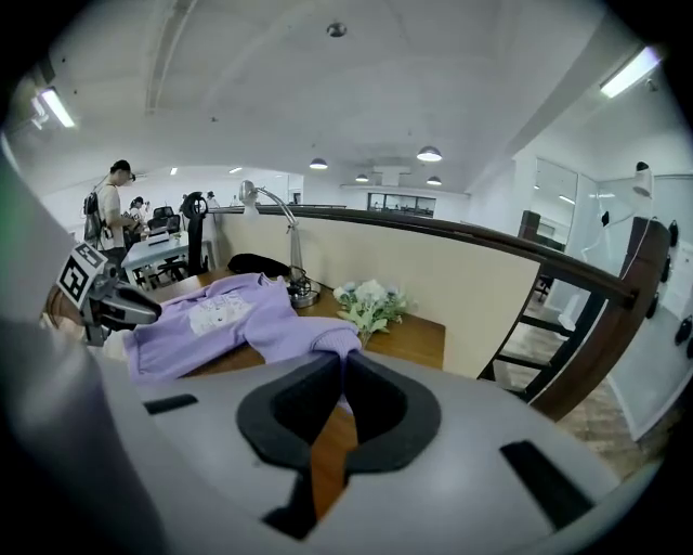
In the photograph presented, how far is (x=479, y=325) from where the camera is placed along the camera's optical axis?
37.3 cm

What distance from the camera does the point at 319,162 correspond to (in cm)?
440.9

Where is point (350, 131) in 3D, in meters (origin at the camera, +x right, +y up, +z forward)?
(0.115, 3.512, 3.388)

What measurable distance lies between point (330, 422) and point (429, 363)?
0.787 feet

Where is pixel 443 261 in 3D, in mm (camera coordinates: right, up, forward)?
(255, 24, 389)

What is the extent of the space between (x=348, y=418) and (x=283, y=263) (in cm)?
65.3

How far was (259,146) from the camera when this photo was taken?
3479 millimetres

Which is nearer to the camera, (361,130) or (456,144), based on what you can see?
(456,144)

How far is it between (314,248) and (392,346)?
1.390 ft

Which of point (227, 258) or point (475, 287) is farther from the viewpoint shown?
point (227, 258)

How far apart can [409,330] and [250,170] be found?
5801mm

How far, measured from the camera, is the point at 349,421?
0.681 feet

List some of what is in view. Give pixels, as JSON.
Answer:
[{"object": "cuff", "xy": [325, 345]}]

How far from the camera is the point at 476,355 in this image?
38.9 cm

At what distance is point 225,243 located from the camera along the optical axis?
41.50 inches

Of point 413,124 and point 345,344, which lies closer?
point 345,344

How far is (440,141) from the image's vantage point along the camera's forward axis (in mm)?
2783

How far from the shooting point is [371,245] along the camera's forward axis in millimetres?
480
